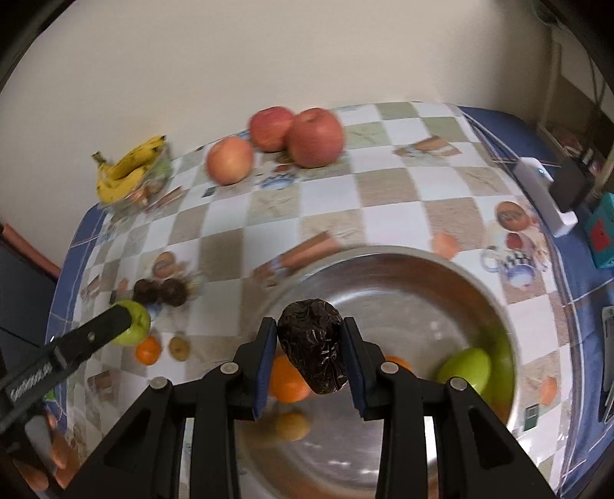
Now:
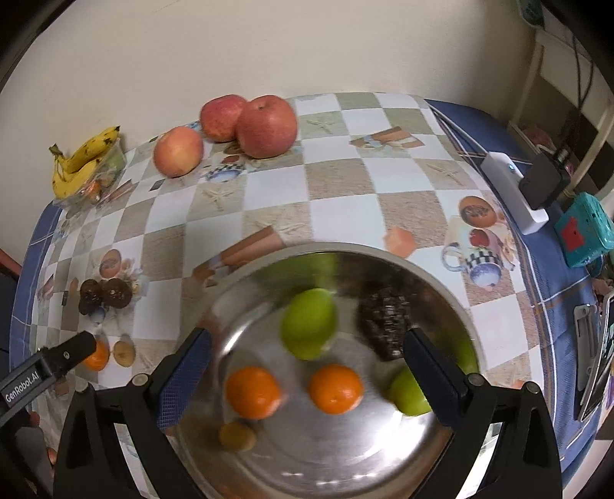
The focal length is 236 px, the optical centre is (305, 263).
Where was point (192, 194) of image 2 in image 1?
[247, 201]
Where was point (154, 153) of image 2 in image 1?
[207, 162]
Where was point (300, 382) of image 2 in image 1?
hidden
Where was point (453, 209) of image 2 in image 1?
[490, 214]
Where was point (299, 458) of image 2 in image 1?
[348, 446]
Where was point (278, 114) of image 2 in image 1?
[327, 127]
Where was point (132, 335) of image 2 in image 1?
[188, 332]
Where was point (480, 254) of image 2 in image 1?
[515, 256]
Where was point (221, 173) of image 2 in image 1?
[274, 181]
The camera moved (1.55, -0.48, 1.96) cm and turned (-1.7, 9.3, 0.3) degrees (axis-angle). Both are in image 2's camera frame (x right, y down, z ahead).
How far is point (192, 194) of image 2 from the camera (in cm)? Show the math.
Same point in image 1: (247, 201)
Lens distortion: too large to triangulate
Depth ≈ 25.2 cm
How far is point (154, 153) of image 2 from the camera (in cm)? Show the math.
Same point in image 1: (207, 162)
Lens distortion: too large to triangulate
Depth ≈ 24.1 cm
